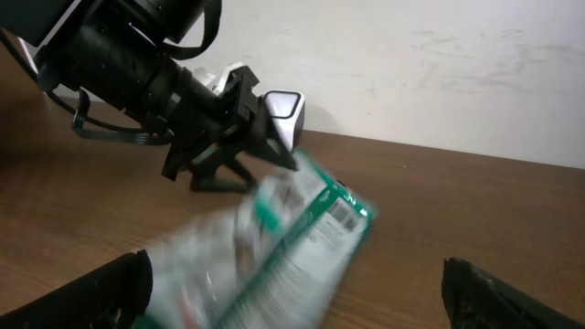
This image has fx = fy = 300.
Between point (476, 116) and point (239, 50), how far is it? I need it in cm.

48.2 centimeters.

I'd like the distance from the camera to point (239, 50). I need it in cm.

63.6 centimeters.

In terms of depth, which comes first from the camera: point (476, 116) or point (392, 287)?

Point (392, 287).

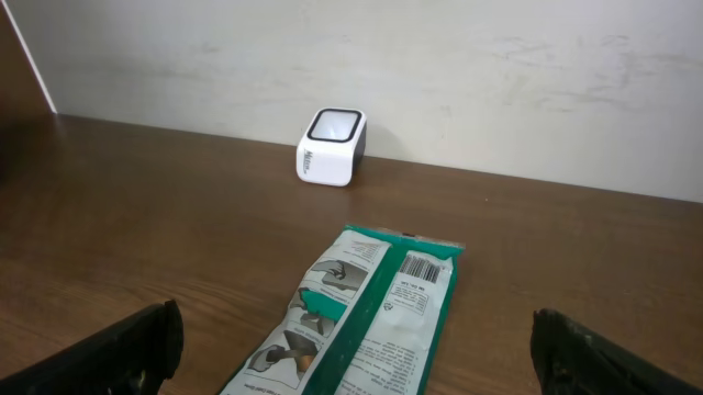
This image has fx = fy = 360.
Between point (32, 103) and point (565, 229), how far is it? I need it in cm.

118.0 centimeters.

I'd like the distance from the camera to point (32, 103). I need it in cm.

88.1 centimeters.

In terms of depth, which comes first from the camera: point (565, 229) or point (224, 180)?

Point (565, 229).

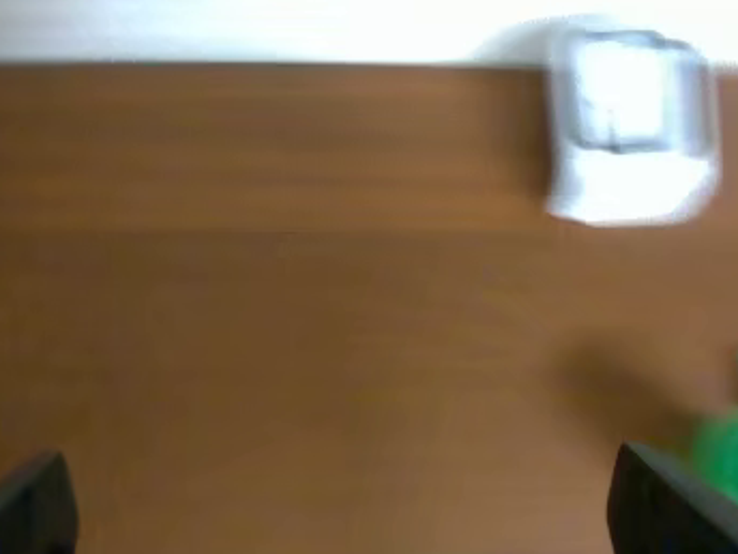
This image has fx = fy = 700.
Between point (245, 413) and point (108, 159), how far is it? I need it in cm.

23.4 centimeters.

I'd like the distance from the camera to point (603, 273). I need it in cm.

53.0 centimeters.

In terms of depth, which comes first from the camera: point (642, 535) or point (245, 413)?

Point (642, 535).

